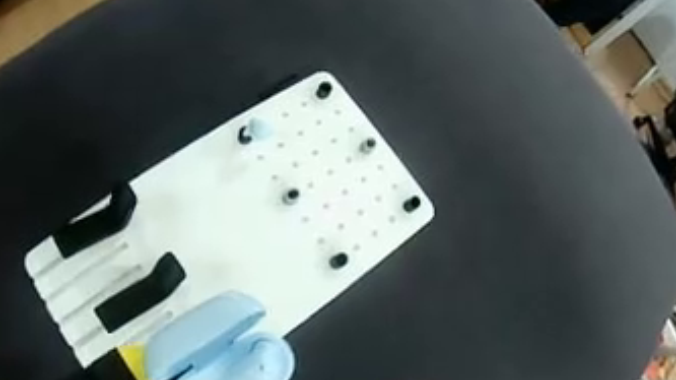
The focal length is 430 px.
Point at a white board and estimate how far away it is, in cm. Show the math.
Pixel: (210, 206)
Edge pixels: (176, 155), (287, 332)
Apparent size = √((287 − 176)² + (332 − 155)²) = 209 px
True size ≈ 15.8 cm
Depth = focal length × true size / apparent size = 430 × 15.8 / 209 = 32.5 cm
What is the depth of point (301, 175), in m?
0.334
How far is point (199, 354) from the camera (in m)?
0.143
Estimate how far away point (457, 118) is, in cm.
39.0
